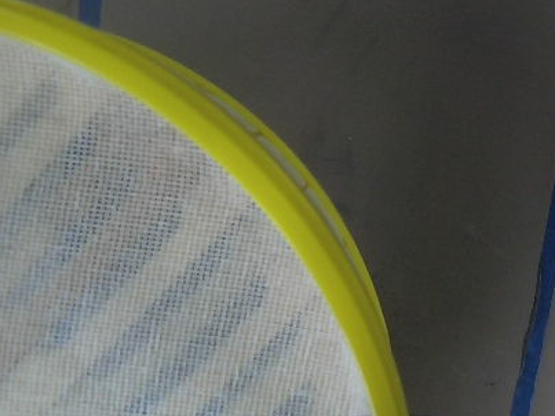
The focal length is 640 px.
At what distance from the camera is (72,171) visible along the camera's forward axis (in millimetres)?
170

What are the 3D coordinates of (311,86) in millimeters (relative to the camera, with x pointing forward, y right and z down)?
(303, 16, -58)

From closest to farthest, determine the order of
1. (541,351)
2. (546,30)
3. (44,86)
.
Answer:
1. (44,86)
2. (546,30)
3. (541,351)

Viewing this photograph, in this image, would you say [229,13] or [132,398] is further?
[229,13]

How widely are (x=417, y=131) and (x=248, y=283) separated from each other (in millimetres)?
167

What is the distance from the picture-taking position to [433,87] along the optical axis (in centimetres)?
29.8

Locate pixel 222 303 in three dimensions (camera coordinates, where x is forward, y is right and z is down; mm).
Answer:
(167, -14, 25)

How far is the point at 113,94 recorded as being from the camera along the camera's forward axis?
0.16 metres

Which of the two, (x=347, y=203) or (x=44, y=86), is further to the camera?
(x=347, y=203)

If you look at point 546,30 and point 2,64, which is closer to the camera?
point 2,64

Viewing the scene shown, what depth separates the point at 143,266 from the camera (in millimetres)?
171

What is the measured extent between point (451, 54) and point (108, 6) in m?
0.16

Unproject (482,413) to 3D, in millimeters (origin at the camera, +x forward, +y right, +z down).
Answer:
(320, 106, 107)

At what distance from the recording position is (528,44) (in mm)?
292

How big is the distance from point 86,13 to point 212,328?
19.6 centimetres

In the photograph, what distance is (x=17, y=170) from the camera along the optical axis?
0.567ft

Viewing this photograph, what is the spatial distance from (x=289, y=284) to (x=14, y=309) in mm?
77

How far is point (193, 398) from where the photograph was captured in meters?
0.17

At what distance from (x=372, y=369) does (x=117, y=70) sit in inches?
3.08

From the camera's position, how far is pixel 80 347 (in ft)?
0.59

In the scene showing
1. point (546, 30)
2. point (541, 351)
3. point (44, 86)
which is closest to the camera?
point (44, 86)

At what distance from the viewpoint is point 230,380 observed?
17.0 cm

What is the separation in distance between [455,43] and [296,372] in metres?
0.19
